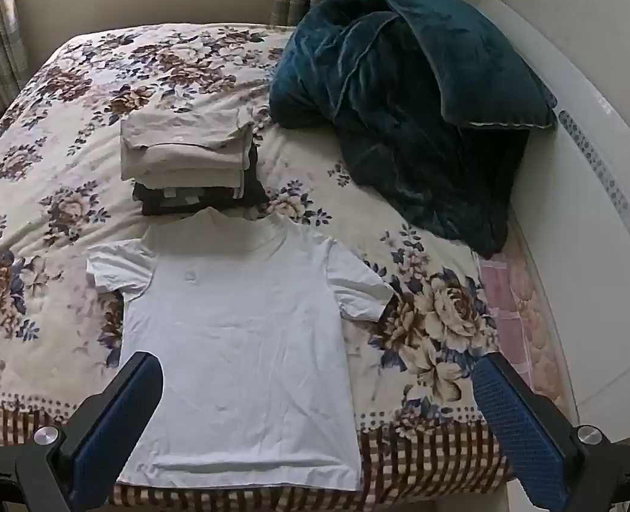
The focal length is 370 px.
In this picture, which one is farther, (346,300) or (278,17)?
(278,17)

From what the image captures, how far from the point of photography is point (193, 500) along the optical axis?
55.5 cm

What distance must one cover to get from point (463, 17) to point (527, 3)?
372mm

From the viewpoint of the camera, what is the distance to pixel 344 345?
74.4cm

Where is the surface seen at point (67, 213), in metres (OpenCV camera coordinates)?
(-0.640, -0.107, 0.805)

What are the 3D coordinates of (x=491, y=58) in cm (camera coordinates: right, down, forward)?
(47.3, -52.8, 81.6)

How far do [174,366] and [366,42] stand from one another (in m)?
0.935

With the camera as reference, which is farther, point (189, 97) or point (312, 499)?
point (189, 97)

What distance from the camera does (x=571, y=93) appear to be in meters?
0.782

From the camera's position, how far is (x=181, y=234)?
82.6 centimetres

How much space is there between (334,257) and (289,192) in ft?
0.723

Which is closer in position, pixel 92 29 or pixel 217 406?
pixel 217 406

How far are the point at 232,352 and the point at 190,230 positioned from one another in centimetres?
30.7

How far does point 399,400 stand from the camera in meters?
0.701

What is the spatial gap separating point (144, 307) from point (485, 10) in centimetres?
156.3

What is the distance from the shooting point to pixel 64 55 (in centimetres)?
118.2

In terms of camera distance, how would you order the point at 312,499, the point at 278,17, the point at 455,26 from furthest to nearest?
the point at 278,17 → the point at 455,26 → the point at 312,499

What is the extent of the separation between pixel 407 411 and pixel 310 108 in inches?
32.89

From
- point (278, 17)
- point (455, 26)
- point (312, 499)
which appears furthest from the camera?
point (278, 17)

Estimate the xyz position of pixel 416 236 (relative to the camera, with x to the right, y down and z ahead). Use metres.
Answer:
(0.259, -0.048, 0.923)

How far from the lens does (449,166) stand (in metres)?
0.946

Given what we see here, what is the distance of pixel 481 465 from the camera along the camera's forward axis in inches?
25.21

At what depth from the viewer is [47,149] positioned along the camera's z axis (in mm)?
901
